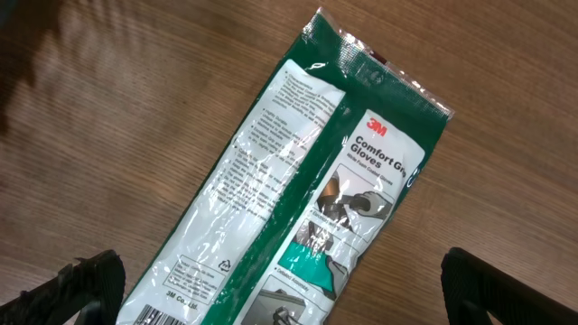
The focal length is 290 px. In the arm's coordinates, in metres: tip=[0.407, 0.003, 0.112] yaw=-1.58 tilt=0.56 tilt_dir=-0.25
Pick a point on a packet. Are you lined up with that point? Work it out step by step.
Packet: at (298, 208)
Where the gripper would land: (264, 224)
Offset right in the picture: about 0.025 m
Offset up in the picture: about 0.011 m
Picture right, in the arm's axes = (cos(yaw), sin(yaw)) = (cos(-1.58), sin(-1.58)) = (-0.009, -1.000)
Picture up, in the arm's axes = (-sin(yaw), cos(yaw)) = (1.000, -0.009)
Move = offset right * picture right + offset up * picture up = 0.025 * (-0.009, -1.000) + 0.011 * (1.000, -0.009) = (0.011, -0.025) m
Target = tip + move = (0.407, 0.003) + (0.011, -0.025) = (0.418, -0.022) m
Distance to move = sqrt(0.011^2 + (-0.025)^2) = 0.027 m
Lined up (within 0.02 m)? 0.027 >= 0.02, so no
